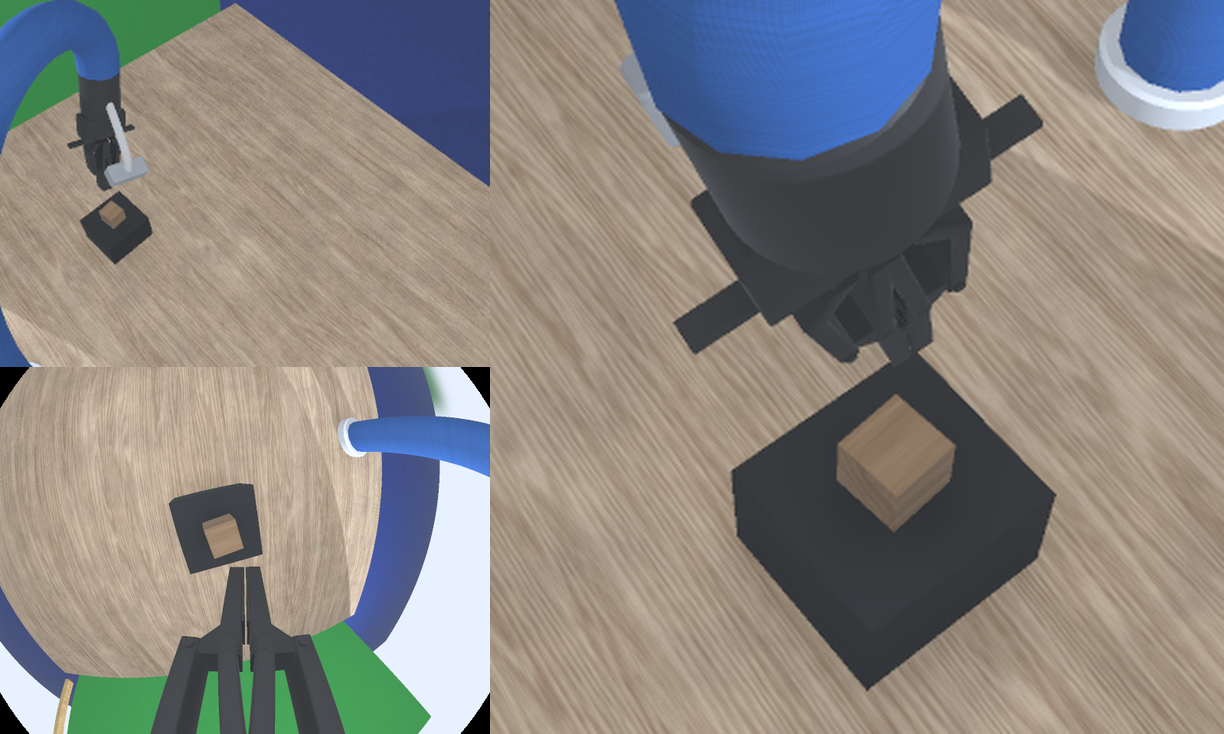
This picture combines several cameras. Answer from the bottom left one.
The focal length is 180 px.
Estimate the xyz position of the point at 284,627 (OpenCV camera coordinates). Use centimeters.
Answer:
(10.6, 20.8, 43.7)

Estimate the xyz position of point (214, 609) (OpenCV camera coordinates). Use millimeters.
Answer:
(-62, 123, 347)

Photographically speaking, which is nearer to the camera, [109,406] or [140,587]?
[109,406]

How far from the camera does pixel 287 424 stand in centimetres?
24.4

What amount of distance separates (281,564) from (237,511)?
178 mm

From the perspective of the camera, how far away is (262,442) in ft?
0.813

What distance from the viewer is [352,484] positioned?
1.074ft

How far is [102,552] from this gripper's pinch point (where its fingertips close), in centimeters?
27.9

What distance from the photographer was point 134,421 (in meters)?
0.177

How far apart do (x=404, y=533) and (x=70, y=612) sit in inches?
120.55

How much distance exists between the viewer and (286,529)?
32.2 cm

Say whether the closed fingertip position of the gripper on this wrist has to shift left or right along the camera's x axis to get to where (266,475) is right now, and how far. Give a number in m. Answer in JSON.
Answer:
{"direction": "right", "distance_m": 0.035}

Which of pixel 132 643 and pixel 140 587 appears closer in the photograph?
pixel 140 587

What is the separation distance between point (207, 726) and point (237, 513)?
565 millimetres

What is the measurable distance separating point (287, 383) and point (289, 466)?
0.555ft

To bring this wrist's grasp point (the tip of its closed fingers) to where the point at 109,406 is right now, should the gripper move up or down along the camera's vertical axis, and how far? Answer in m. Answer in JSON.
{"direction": "up", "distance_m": 0.245}

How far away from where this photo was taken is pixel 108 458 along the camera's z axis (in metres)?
0.187

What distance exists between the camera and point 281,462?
0.269 m

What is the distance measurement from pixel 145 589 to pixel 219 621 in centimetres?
17.1

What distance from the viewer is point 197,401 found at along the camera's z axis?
0.194 m

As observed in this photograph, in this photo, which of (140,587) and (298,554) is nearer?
(140,587)

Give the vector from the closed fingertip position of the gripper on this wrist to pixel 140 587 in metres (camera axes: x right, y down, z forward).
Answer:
(-0.193, 0.048, 0.174)

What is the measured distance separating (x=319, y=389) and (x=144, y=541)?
440 millimetres

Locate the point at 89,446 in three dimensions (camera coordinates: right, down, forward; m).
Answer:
(-0.246, -0.165, 0.164)

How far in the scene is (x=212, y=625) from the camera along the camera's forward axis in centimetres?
36.2
